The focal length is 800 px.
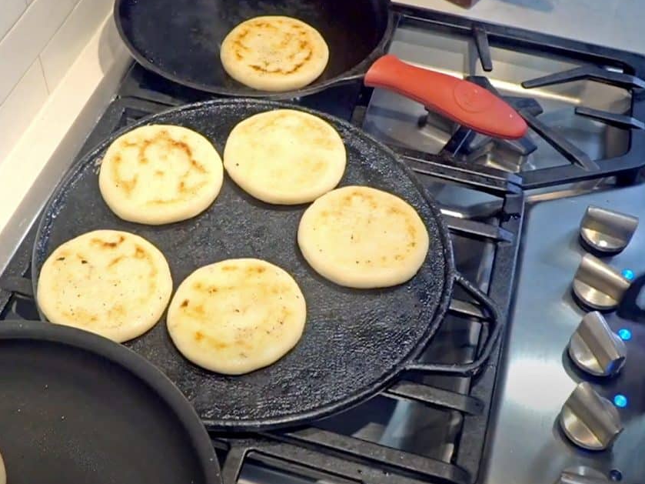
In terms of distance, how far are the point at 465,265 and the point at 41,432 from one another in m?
0.56

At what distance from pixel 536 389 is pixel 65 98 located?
0.71 meters

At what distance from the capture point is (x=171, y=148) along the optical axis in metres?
1.01

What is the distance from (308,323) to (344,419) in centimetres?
12

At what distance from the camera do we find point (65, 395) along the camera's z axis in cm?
78

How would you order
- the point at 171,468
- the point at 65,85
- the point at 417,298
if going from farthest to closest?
the point at 65,85
the point at 417,298
the point at 171,468

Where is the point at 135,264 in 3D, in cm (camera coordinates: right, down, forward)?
(-21, 3, 91)

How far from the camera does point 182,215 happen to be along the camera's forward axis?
97 centimetres

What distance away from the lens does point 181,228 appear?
0.98 meters

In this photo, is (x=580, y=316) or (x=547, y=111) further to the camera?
(x=547, y=111)

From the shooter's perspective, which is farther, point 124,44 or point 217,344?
point 124,44

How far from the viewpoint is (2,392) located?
78 cm

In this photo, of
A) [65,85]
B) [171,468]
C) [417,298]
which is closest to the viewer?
[171,468]

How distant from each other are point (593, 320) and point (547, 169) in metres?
0.27

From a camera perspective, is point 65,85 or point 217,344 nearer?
point 217,344

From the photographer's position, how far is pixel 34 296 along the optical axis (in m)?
0.87

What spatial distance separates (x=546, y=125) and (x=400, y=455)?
575mm

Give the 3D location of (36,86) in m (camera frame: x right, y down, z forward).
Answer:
(-0.37, -0.20, 1.04)

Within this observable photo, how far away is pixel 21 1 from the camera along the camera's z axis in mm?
945

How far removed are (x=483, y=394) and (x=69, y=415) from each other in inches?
16.7

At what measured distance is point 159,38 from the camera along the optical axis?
1.18 meters

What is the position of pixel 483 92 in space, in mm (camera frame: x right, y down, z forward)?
(214, -199, 1074)

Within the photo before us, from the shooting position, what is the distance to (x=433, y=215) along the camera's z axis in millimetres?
995
